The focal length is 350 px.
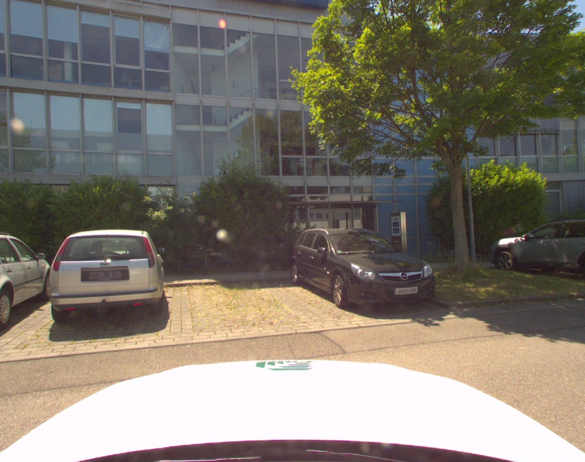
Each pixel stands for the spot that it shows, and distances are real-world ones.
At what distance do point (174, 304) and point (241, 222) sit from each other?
5004mm

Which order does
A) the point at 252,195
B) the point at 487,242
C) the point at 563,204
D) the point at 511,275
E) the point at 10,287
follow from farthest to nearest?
the point at 563,204, the point at 487,242, the point at 252,195, the point at 511,275, the point at 10,287

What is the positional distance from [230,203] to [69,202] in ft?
15.8

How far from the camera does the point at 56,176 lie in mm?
13156

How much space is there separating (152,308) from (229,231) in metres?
5.68

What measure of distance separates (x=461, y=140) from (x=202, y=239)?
829 centimetres

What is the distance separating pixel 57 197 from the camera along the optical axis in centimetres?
1115

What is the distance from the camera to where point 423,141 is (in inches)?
315

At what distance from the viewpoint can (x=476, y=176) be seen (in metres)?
15.1

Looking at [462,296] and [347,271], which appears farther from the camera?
[462,296]

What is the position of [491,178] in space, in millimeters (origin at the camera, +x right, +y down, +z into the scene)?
(8150, -2143, 14700)

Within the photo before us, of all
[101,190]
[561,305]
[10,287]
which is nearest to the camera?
[10,287]

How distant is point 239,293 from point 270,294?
0.73 meters

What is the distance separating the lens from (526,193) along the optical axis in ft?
47.0

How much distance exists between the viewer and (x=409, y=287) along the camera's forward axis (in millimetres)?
6069

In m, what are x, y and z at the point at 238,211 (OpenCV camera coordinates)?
(-1.84, -0.63, 11.46)

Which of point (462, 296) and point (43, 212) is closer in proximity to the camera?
point (462, 296)

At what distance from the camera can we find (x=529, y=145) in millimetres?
22192

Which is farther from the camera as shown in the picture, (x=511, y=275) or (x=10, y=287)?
(x=511, y=275)

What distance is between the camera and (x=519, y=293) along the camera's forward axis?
7352 mm

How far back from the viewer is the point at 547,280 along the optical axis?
8966 millimetres

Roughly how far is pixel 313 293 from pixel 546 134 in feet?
65.5

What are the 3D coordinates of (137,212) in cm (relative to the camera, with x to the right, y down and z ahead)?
(-481, -57, 1051)
